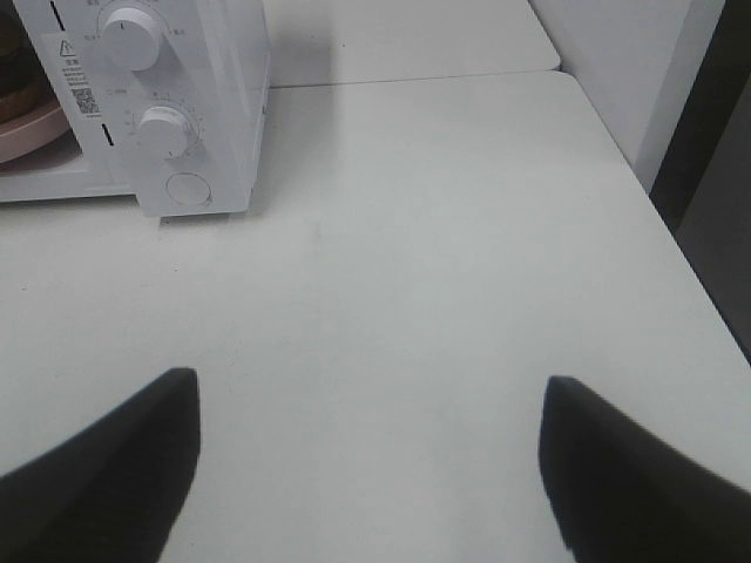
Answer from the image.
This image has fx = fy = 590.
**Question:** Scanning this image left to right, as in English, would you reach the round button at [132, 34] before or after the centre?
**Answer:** Before

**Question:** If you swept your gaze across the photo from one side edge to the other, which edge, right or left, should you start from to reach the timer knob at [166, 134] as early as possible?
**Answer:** Left

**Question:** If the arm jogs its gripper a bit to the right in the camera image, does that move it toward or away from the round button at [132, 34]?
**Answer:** Away from

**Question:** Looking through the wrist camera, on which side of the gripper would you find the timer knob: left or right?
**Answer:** Left

